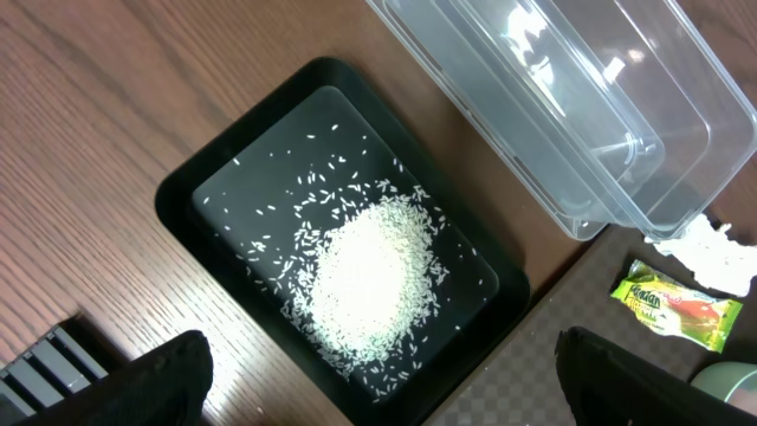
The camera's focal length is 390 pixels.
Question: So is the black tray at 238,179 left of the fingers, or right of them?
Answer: left

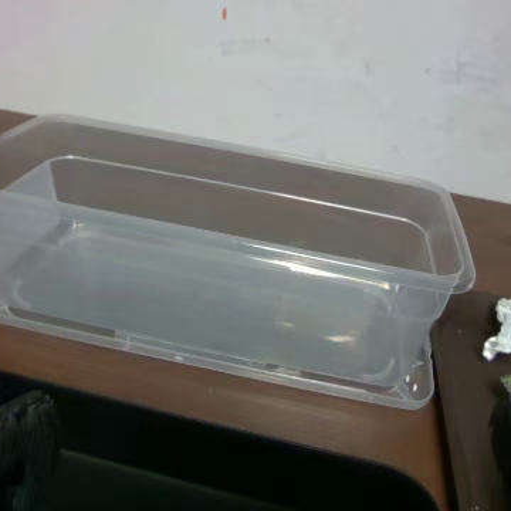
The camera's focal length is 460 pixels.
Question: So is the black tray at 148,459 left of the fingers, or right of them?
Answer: left

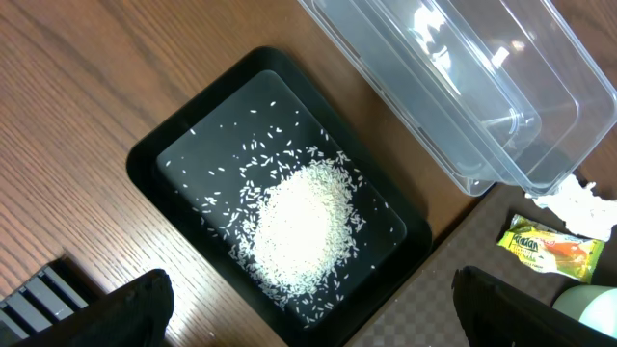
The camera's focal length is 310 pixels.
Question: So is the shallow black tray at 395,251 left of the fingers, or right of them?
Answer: right

